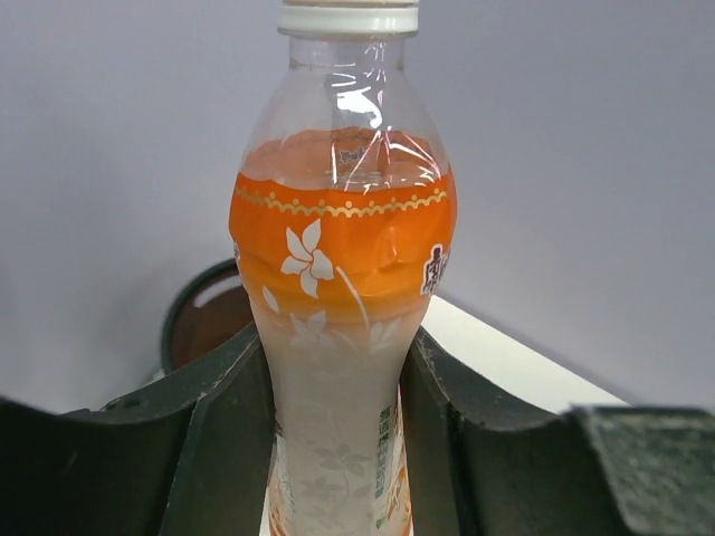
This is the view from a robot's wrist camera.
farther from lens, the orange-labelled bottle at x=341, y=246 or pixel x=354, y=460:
Pixel x=354, y=460
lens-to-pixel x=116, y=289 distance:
460 millimeters
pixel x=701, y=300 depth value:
565 millimeters
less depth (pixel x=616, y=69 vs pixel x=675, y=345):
Pixel x=616, y=69
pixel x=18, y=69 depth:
264 millimeters
